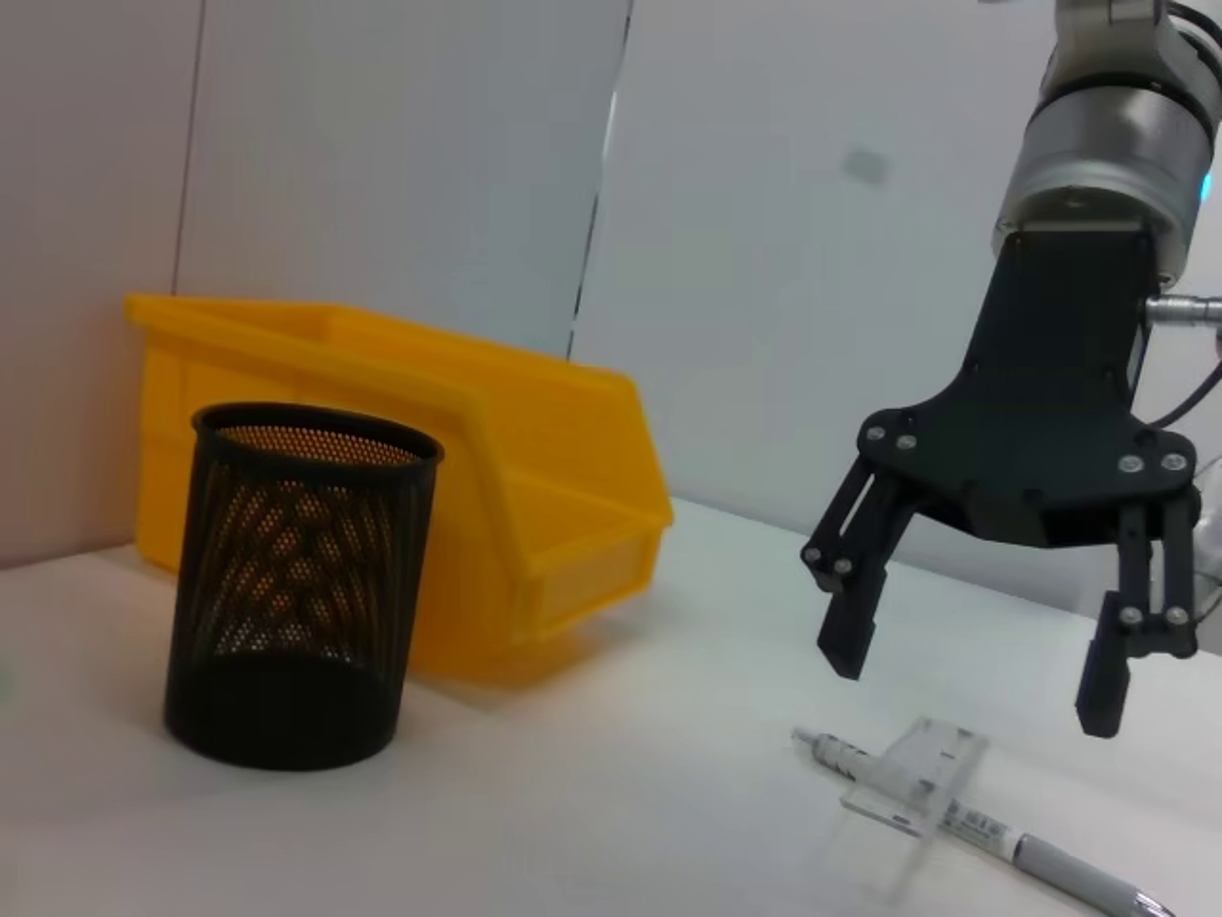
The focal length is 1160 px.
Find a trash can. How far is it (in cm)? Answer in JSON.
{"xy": [312, 497], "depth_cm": 35.6}
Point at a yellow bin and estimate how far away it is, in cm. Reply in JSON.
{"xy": [554, 505], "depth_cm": 56.2}
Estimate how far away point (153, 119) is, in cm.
51.4
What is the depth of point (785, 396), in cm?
84.9
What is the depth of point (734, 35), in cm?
83.6
